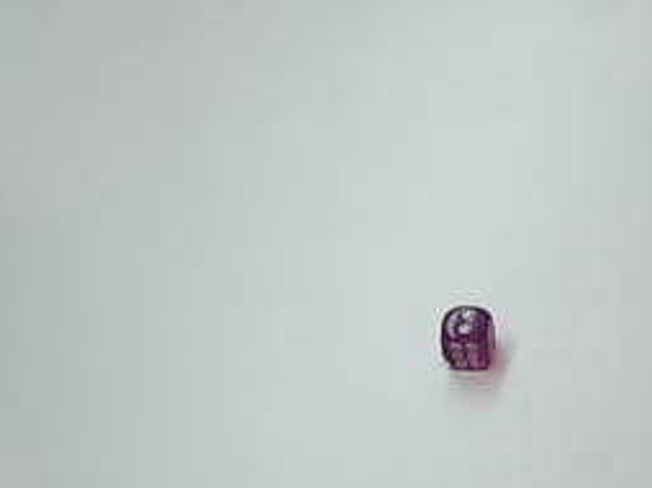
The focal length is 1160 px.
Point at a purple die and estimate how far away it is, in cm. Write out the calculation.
Location: (465, 337)
Edge pixels: (468, 306), (468, 373)
Span in the image = 373 - 306 = 67 px
Actual span ≈ 1.6 cm
Depth = focal length · actual span / span in the image = 1160 · 1.6 / 67 = 27.7 cm
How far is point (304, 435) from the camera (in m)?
0.284
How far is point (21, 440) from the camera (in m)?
0.297
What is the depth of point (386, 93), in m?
0.378
